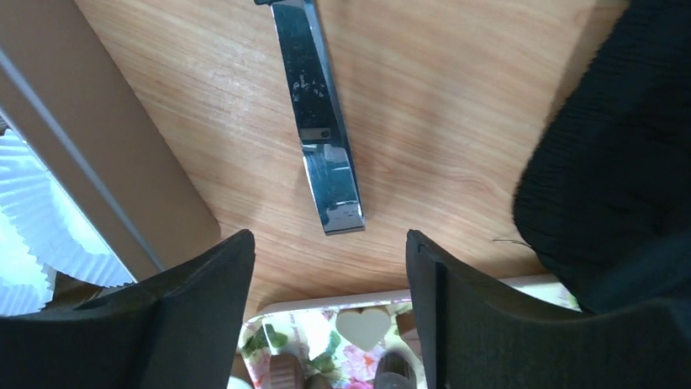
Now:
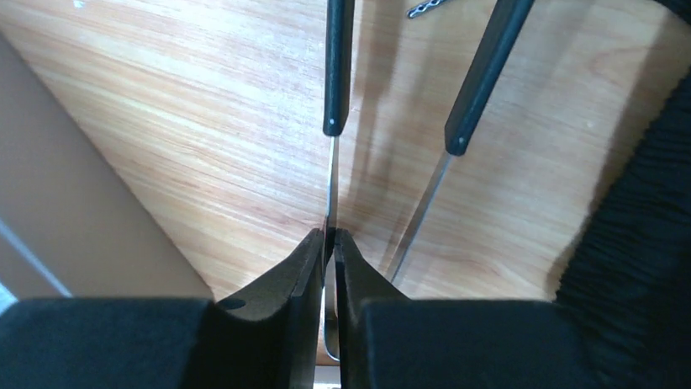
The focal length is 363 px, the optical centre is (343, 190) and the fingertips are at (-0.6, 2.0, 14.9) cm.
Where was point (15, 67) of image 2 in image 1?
out of view
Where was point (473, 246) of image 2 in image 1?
[474, 166]
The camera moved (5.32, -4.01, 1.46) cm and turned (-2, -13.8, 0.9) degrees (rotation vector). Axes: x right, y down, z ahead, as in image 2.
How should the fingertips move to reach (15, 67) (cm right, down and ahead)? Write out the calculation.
In image 1: out of view, so can't triangulate
Depth by eye: about 14.9 cm
Right of the camera = (x - centre x) * depth / focal length = (15 - 343) * 14.9 / 363 = -13.5 cm
Down from the camera = (y - centre y) * depth / focal length = (67 - 190) * 14.9 / 363 = -5.0 cm
From the fingertips = (right, down, depth) - fingertips = (-13.5, -5.0, 14.9) - (-0.6, 2.0, 14.9) = (-12.9, -7.0, 0.0) cm
Would closing now pinch that exact spot? no
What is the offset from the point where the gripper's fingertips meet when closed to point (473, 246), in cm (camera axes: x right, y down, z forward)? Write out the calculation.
In image 1: (474, 166)
Lens distortion: small
Corrected for the turn = (474, 166) rotated by (2, 13.8, -0.9) degrees = (585, 146)
Shift in x = 585 - 473 = 112 px
Pixels from centre = 585 - 343 = 242 px
Depth = (focal length * move right - pixels from centre * move ahead) / shift = (363 * 5.32 - 242 * 1.46) / 112 = (1931.16 - 353.32) / 112 = 1577.84 / 112 = 14.1 cm
Right of the camera = (x - centre x) * depth / focal length = (473 - 343) * 14.1 / 363 = 5.0 cm
Down from the camera = (y - centre y) * depth / focal length = (246 - 190) * 14.1 / 363 = 2.2 cm
From the fingertips = (right, down, depth) - fingertips = (5.0, 2.2, 14.1) - (-0.6, 2.0, 14.9) = (5.6, 0.2, -0.8) cm
Would closing now pinch that exact spot? no
